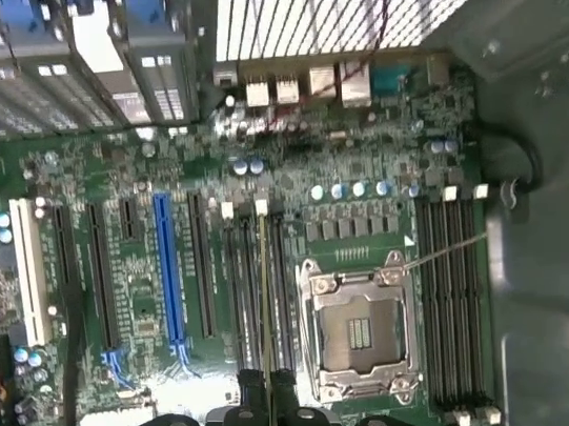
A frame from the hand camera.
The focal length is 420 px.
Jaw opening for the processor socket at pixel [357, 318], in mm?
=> 76 mm
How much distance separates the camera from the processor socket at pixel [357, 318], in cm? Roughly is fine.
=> 27 cm
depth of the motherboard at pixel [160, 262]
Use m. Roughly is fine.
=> 0.26 m
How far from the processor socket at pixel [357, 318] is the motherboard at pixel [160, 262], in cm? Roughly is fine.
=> 13 cm
